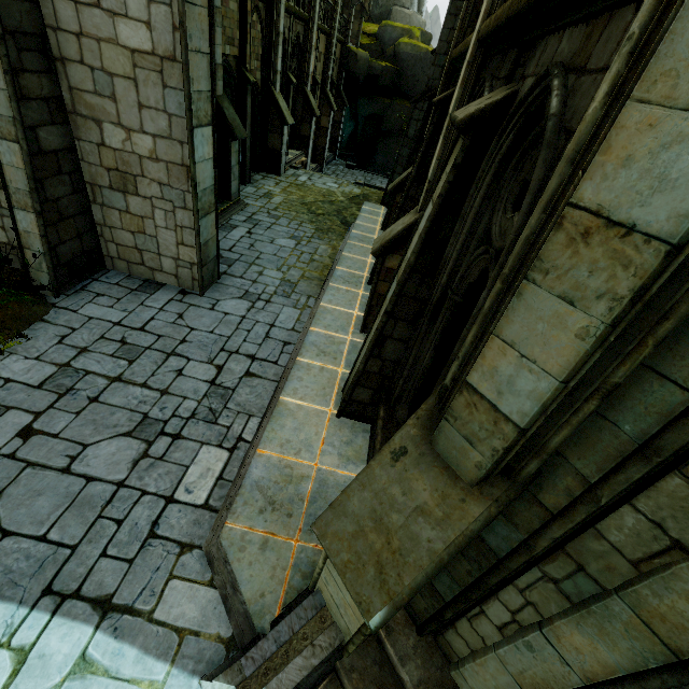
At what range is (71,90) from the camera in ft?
21.0

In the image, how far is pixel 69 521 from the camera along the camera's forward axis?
14.1ft

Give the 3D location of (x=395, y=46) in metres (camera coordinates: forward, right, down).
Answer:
(32.75, 4.86, -28.30)

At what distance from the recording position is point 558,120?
2.01 meters

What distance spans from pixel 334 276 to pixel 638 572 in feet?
29.7

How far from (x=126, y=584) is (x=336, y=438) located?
3174mm

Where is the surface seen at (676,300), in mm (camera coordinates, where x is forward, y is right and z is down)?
(1282, 1236, -162)

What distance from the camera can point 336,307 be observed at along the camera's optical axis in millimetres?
8797

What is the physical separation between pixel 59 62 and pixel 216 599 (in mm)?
9022

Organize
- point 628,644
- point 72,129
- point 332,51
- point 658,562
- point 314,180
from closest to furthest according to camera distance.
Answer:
point 658,562 < point 628,644 < point 72,129 < point 314,180 < point 332,51

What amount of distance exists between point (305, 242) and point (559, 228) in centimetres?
1149

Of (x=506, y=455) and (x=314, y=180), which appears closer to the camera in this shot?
(x=506, y=455)

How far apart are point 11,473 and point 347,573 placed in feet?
16.4

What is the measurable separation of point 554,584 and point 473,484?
0.90m

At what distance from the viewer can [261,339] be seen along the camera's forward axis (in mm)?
7707

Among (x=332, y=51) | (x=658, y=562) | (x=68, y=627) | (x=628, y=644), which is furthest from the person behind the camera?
(x=332, y=51)

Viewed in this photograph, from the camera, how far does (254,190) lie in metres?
15.6

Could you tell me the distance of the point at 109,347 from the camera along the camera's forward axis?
6652 millimetres

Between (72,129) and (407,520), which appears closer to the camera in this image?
(407,520)

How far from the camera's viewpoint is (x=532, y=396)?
1.66 metres

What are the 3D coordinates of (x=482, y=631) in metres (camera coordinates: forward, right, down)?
(2.87, 1.15, 2.39)

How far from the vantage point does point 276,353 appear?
746cm

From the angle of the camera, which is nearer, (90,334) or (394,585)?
(394,585)
